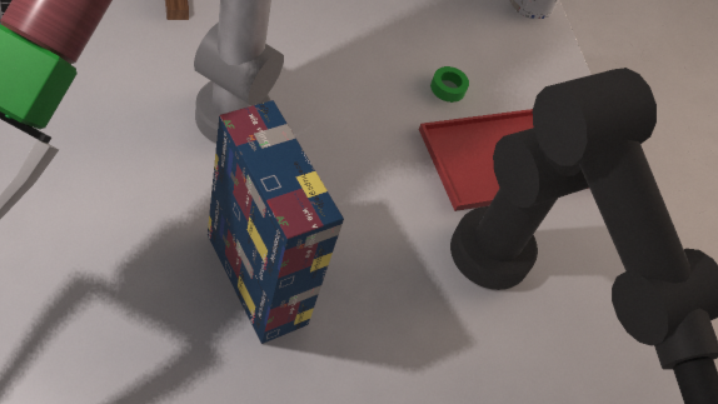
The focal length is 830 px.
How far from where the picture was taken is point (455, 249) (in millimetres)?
1026

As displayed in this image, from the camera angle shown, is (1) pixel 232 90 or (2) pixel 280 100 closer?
(1) pixel 232 90

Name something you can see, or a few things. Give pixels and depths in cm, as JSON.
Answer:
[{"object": "box", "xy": [270, 219], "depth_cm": 77.1}]

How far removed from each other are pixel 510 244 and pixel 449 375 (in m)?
0.168

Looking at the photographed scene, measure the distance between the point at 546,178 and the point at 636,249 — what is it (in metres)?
0.113

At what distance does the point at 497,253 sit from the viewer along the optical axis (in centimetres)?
100.0

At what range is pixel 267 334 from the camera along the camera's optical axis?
2.993ft

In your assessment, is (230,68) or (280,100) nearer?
(230,68)

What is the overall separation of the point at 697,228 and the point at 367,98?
1.310 meters

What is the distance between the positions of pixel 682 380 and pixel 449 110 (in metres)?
0.501

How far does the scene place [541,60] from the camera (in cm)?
128.3

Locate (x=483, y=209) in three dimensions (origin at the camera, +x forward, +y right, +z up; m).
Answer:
(1.052, 0.157, -0.009)

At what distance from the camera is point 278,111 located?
0.827 metres

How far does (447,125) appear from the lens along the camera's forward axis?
3.807ft

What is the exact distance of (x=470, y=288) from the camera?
3.361 feet

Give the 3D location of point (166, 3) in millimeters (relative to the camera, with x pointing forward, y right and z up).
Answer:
(1167, -272, 282)

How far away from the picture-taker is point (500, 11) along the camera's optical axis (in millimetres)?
1330
